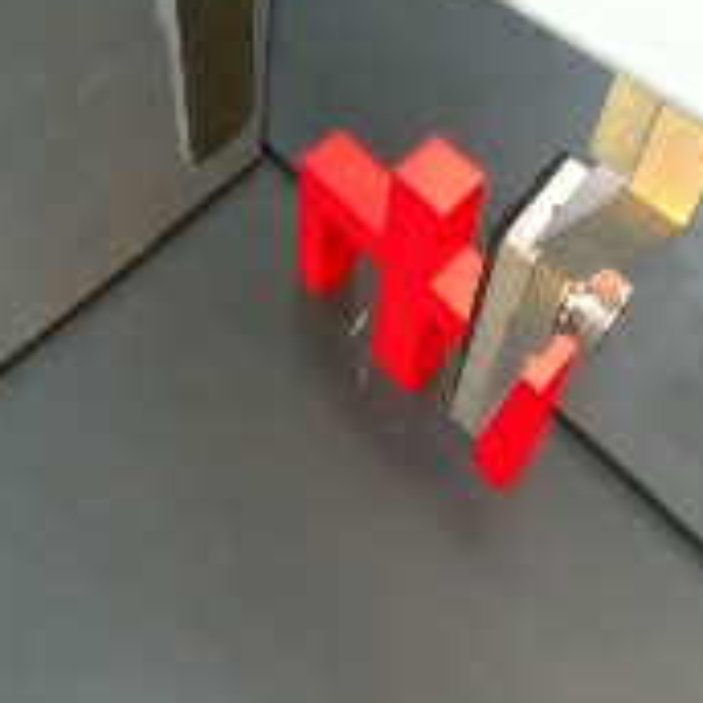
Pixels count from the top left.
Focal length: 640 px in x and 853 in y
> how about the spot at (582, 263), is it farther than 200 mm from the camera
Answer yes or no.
no
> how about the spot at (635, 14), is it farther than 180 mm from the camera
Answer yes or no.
no
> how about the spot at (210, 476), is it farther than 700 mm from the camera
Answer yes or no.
no
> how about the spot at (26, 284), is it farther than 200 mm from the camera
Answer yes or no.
yes
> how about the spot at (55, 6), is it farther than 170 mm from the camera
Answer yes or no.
yes
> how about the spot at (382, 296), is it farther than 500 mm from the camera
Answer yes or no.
no
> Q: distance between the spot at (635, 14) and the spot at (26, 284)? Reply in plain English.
approx 346 mm
